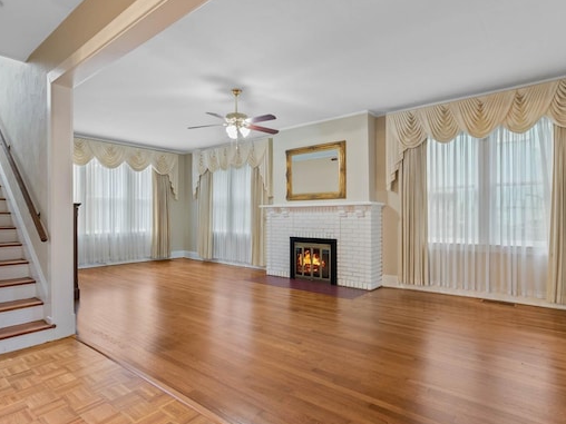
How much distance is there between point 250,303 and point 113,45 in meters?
3.23

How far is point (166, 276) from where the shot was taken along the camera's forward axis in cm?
619

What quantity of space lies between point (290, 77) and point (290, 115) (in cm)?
152

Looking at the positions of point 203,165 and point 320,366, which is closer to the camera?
point 320,366

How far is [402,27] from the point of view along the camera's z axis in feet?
9.41

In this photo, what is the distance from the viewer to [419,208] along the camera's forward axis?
496cm

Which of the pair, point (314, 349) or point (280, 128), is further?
point (280, 128)

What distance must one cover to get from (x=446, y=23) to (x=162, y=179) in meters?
7.16

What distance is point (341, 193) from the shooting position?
5.53 meters

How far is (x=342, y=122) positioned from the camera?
552 centimetres

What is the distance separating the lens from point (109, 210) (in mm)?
7465

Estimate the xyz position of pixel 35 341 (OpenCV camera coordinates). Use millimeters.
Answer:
(-2246, 1174, 3015)

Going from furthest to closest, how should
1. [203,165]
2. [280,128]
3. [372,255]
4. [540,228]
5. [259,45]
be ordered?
[203,165] > [280,128] > [372,255] > [540,228] > [259,45]

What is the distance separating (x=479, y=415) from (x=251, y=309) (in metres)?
2.67

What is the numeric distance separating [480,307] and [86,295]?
536cm

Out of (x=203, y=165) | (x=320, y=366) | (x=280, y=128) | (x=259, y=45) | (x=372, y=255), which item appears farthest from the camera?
(x=203, y=165)

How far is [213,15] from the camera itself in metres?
2.70

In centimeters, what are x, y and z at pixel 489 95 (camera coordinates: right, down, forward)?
(275, -155, 431)

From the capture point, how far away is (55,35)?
3040mm

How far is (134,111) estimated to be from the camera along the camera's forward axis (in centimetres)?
533

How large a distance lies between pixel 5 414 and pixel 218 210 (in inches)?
243

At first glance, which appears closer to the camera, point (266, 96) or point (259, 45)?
point (259, 45)

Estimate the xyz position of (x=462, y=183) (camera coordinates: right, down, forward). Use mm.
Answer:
(2570, -412, 4625)
